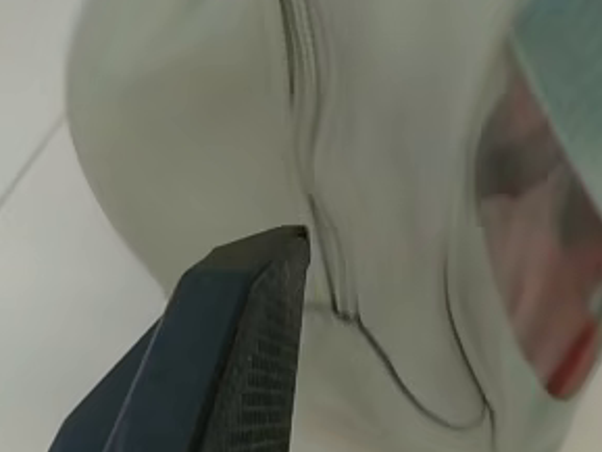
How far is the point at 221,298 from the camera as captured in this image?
7.7cm

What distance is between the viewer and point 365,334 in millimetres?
163

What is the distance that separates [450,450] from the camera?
0.195 m

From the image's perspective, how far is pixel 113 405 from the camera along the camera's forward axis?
0.230 feet

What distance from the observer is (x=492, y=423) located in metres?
0.185

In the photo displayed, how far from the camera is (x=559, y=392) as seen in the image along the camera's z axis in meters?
0.193

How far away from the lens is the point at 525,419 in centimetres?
18.9
